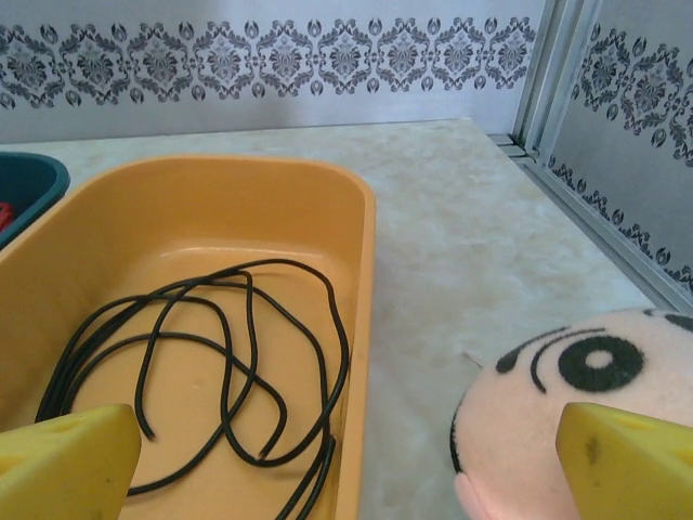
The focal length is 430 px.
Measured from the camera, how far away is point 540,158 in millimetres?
475

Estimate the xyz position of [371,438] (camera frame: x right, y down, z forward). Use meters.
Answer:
(0.011, 0.078, 0.191)

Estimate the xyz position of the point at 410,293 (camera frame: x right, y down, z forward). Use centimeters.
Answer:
(4.0, 1.8, 26.4)

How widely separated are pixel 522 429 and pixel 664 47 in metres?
0.371

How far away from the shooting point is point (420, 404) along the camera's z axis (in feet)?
0.669

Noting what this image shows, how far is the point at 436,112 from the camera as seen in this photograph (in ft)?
1.565

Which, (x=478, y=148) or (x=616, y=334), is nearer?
(x=616, y=334)

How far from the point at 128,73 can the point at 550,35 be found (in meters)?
0.421

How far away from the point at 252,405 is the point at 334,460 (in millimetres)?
47

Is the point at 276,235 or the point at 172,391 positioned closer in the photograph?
the point at 172,391

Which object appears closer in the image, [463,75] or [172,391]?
[172,391]

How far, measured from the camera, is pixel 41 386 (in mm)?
201

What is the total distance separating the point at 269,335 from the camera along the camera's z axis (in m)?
0.231

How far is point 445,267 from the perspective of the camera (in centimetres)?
28.4

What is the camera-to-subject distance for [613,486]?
77mm

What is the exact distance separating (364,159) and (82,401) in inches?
11.75

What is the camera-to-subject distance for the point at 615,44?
0.381 m

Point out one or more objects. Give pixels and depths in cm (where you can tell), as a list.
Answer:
- pink plush doll [547, 379]: 11.9 cm
- orange tray [196, 211]: 26.7 cm
- black cable [251, 373]
